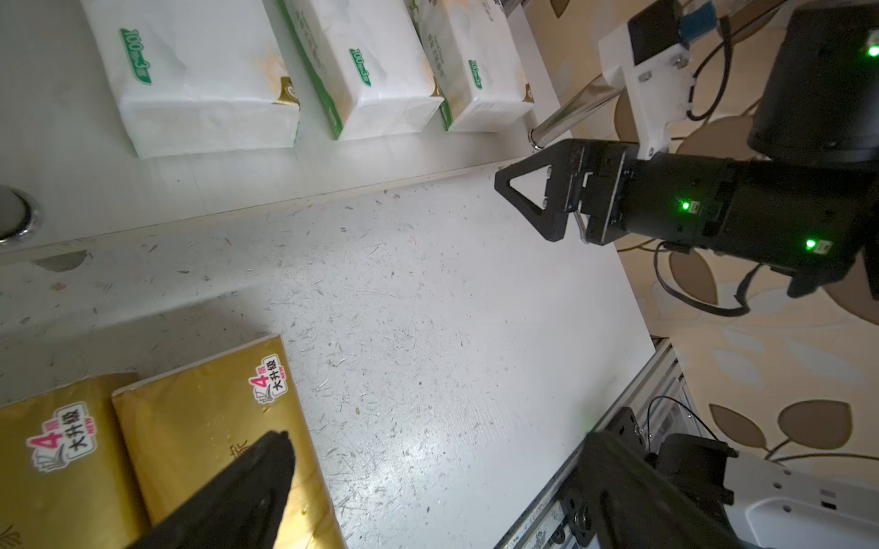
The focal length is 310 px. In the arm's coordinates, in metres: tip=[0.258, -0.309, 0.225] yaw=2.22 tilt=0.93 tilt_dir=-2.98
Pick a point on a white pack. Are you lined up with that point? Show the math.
White pack: at (193, 63)
Going straight down, the gripper lands at: (308, 405)
Offset right in the image: about -0.102 m
Offset up in the image: about 0.169 m
Image right, in the arm's axes = (cos(yaw), sin(yaw)) = (cos(2.22), sin(2.22)) = (-0.605, 0.797)
Image up, in the arm's axes = (-sin(yaw), cos(yaw)) = (-0.797, -0.605)
Move = offset right * image right + offset up * image up = -0.102 * (-0.605, 0.797) + 0.169 * (-0.797, -0.605) = (-0.073, -0.184) m
Goal = tip + move = (0.258, -0.309) + (-0.073, -0.184) = (0.185, -0.493) m
Length of the move = sqrt((-0.073)^2 + (-0.184)^2) = 0.198 m
Lined up (within 0.02 m)? 0.198 >= 0.02, so no
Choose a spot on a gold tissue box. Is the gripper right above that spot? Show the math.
Gold tissue box: at (193, 414)
Going straight down, the gripper lands at: (308, 405)
Offset right in the image: about -0.074 m
Offset up in the image: about 0.002 m
Image right, in the arm's axes = (cos(yaw), sin(yaw)) = (cos(2.22), sin(2.22)) = (-0.605, 0.797)
Image up, in the arm's axes = (-sin(yaw), cos(yaw)) = (-0.797, -0.605)
Move = offset right * image right + offset up * image up = -0.074 * (-0.605, 0.797) + 0.002 * (-0.797, -0.605) = (0.043, -0.060) m
Goal = tip + move = (0.258, -0.309) + (0.043, -0.060) = (0.301, -0.369) m
Length of the move = sqrt(0.043^2 + (-0.060)^2) = 0.074 m
Lined up (within 0.02 m)? 0.074 >= 0.02, so no
